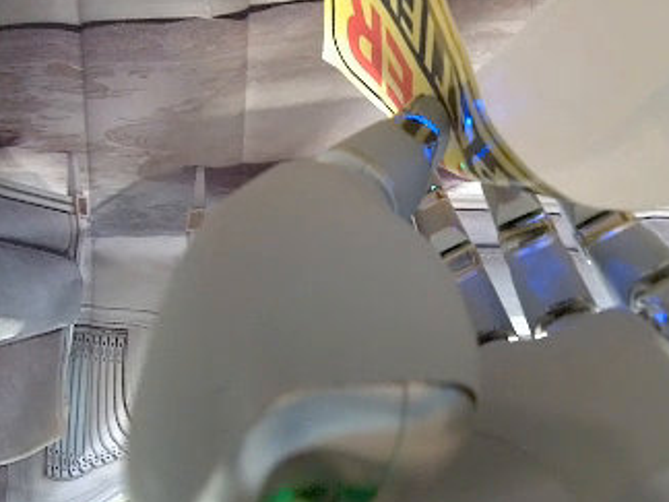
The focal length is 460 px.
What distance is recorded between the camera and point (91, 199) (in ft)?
2.135

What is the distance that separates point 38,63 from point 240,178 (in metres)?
0.306

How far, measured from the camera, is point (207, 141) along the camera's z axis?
1.878 feet

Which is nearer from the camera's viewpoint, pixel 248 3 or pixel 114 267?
pixel 248 3

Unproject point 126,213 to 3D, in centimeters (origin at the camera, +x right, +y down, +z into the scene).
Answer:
(-25.3, -4.5, 62.9)

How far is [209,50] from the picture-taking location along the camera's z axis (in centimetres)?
57.4

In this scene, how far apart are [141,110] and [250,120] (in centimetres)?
16.3

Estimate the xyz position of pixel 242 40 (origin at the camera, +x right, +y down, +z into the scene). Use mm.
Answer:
(-102, -227, 551)

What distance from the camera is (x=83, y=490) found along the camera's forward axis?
700 millimetres

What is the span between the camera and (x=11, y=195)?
65.3 cm

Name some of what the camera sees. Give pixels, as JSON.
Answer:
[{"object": "sticker", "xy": [395, 11]}]

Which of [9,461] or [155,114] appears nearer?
[155,114]

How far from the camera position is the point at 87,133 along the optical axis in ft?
2.102

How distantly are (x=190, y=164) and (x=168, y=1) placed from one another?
0.183 meters

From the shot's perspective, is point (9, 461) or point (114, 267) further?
point (9, 461)

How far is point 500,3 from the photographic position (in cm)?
43.8

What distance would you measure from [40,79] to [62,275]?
0.228m

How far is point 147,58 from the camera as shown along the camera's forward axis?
1.974 ft
